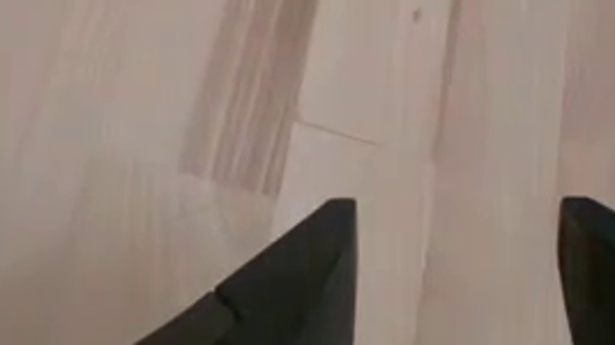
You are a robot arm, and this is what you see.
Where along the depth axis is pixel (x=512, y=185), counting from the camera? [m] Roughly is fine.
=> Roughly 0.23 meters
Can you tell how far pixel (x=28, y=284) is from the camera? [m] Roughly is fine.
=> Roughly 0.16 meters
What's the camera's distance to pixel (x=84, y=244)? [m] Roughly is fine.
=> Roughly 0.17 meters
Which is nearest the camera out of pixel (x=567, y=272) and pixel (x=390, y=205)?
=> Pixel (x=567, y=272)
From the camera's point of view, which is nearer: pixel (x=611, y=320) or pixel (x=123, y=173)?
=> Pixel (x=611, y=320)
